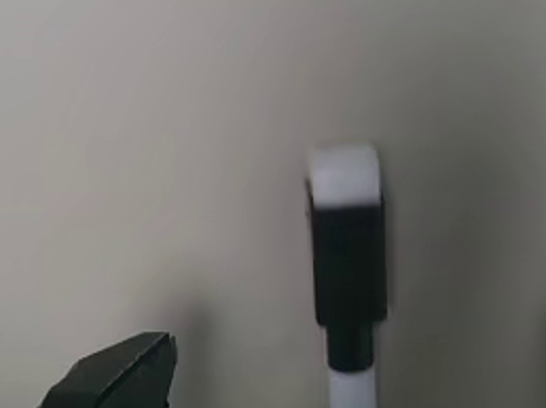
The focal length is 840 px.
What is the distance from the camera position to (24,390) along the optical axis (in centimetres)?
16.0

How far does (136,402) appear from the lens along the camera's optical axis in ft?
0.351

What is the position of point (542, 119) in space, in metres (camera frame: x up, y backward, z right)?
(0.014, -0.144, 0.046)

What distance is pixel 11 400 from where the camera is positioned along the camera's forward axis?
16.1 cm

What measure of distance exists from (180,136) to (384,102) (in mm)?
35

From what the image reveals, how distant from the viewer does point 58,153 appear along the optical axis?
0.143m

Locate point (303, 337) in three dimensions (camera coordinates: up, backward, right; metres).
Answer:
(-0.026, -0.158, 0.006)

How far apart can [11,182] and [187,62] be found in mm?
37

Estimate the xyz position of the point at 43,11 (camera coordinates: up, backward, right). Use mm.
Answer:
(30, -135, -36)

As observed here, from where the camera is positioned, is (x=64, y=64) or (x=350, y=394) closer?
(x=64, y=64)

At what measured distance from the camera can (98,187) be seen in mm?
145

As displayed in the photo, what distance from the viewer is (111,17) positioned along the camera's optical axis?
0.135m

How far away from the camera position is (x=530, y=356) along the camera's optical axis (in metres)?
0.161

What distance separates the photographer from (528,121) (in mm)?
144

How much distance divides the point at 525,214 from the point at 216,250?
56 millimetres

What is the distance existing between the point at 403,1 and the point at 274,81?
24mm

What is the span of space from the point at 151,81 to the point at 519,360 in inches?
3.47

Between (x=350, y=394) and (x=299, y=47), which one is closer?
(x=299, y=47)

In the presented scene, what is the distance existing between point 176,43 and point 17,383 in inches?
2.87

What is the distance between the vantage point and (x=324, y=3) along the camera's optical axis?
0.136 m
